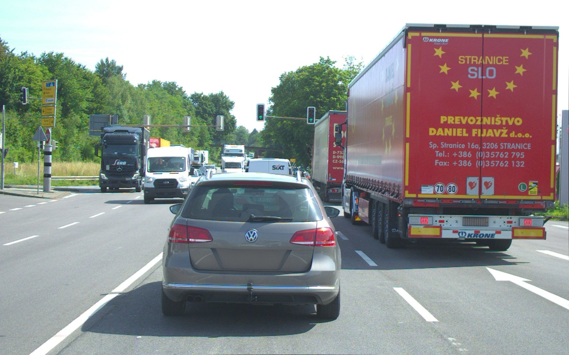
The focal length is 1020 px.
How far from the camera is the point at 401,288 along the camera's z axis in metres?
13.2

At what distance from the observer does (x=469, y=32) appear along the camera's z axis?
55.0 ft

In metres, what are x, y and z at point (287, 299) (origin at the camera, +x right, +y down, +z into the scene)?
(0.05, 1.11, 9.02)

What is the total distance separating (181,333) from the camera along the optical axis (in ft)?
30.2

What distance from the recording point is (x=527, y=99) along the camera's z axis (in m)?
16.7

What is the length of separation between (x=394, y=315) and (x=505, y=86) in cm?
722

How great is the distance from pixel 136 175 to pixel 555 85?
45401 millimetres

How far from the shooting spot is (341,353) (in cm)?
846

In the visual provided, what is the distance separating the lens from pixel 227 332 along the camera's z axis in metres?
9.36

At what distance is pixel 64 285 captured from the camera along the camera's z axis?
1299 cm

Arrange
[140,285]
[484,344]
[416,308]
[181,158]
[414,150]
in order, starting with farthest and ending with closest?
[181,158], [414,150], [140,285], [416,308], [484,344]

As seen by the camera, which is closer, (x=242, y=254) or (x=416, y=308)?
(x=242, y=254)

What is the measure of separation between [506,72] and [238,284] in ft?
30.0

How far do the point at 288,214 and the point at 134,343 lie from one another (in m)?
1.77

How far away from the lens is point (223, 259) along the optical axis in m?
9.10

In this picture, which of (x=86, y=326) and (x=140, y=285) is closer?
(x=86, y=326)

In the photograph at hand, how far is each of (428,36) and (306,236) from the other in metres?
8.42

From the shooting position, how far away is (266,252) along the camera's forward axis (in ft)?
29.7

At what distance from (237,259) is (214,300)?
42 centimetres

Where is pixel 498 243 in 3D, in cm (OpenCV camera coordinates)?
(425, 136, 1993)

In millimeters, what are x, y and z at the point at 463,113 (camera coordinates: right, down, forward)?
(2983, -990, 16728)

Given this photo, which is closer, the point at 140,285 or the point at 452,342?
the point at 452,342

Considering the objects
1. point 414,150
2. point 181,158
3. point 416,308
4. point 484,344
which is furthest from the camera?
point 181,158
